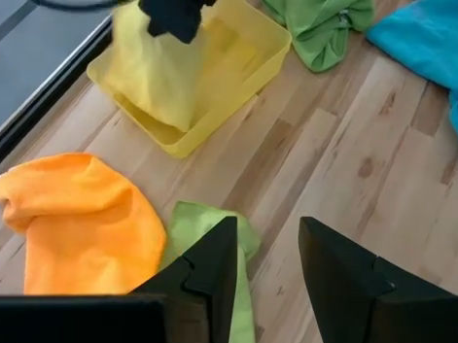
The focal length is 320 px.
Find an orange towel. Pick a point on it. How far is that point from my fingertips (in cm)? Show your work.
Where the fingertips would meet: at (273, 232), depth ≈ 11.0 cm
Orange towel: at (83, 214), depth ≈ 42.5 cm
Forward = object depth − fingertip depth = 42.5 − 11.0 = 31.5 cm
Right of the fingertips ≈ -22.9 cm
Down from the fingertips ≈ 3.1 cm
Total distance = √(forward² + right² + down²) = √(31.5² + (-22.9)² + 3.1²) = 39.1 cm
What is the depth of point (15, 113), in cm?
48.6
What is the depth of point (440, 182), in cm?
45.0
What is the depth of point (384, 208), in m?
0.439
